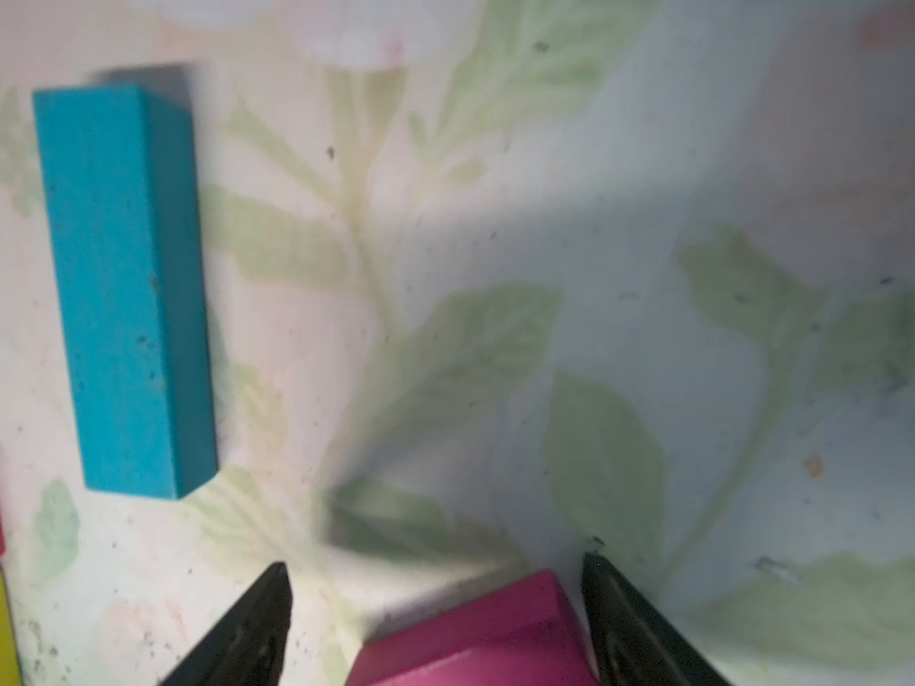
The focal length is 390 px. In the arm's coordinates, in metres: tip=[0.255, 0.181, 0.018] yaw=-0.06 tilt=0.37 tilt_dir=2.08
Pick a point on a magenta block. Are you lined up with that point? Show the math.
Magenta block: at (473, 629)
Where the gripper would land: (430, 555)
Gap right in the picture ~ 0.012 m
Gap up in the picture ~ -0.012 m
Picture right, in the arm's axes = (cos(yaw), sin(yaw)) = (cos(-0.06), sin(-0.06)) = (0.998, -0.060)
Picture up, in the arm's axes = (-sin(yaw), cos(yaw)) = (0.060, 0.998)
Move = gap right * picture right + gap up * picture up = 0.012 * (0.998, -0.060) + (-0.012) * (0.060, 0.998) = (0.011, -0.013) m
Goal = tip + move = (0.255, 0.181) + (0.011, -0.013) = (0.266, 0.168) m
Distance to move = sqrt(0.011**2 + (-0.013)**2) = 0.017 m
Lined up (within 0.02 m)? 0.017 < 0.02, so yes
